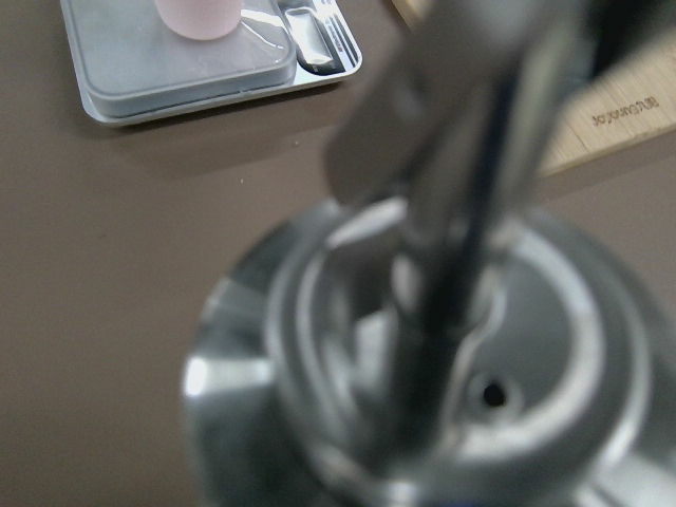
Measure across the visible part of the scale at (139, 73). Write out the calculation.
Real size: about 20.1 cm
Opposite edges: (74, 62), (360, 62)
Size in the image = 360 - 74 = 286 px
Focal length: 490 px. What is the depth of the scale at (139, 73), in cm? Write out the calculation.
Distance = focal length * real size / size in the image = 490 * 20.1 / 286 = 34.4 cm
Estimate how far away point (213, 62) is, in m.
0.34
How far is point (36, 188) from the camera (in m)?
0.32
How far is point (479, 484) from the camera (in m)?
0.12
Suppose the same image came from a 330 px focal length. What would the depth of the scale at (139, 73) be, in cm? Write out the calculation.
Distance = focal length * real size / size in the image = 330 * 20.1 / 286 = 23.2 cm
